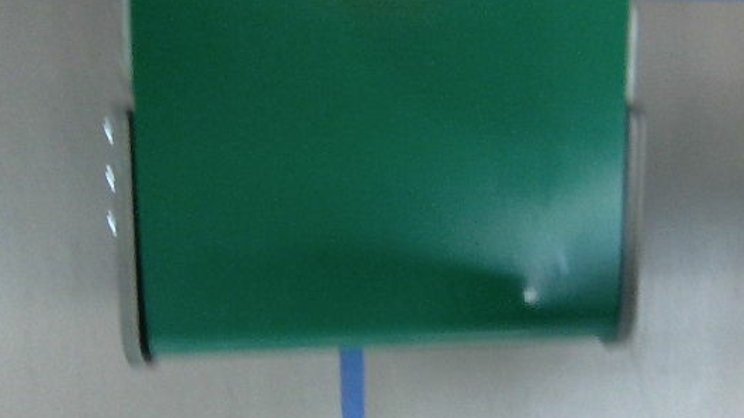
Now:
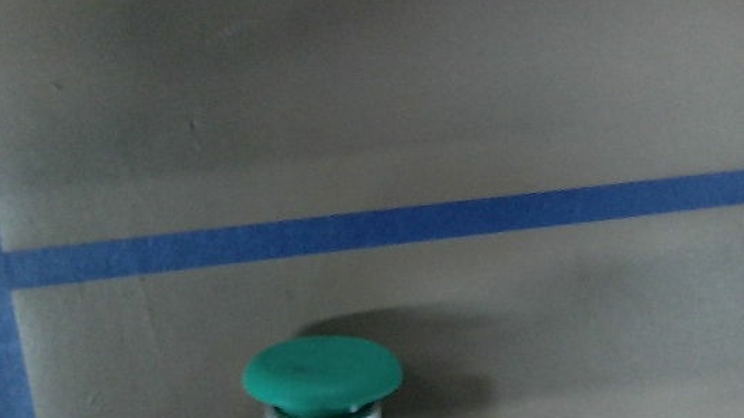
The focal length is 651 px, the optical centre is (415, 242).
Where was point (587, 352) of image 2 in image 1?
out of view
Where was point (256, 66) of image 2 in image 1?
out of view
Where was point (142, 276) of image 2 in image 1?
out of view
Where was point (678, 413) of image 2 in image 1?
out of view
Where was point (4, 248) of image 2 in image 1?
out of view
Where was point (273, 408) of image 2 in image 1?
out of view
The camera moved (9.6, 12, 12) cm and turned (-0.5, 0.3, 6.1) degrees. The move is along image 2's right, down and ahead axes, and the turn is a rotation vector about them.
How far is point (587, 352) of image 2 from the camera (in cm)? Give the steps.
Match in image 1: out of view, so can't triangulate
Estimated depth ≈ 18.9 cm
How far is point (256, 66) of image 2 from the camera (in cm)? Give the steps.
Match in image 1: out of view, so can't triangulate
Estimated depth ≈ 16.9 cm
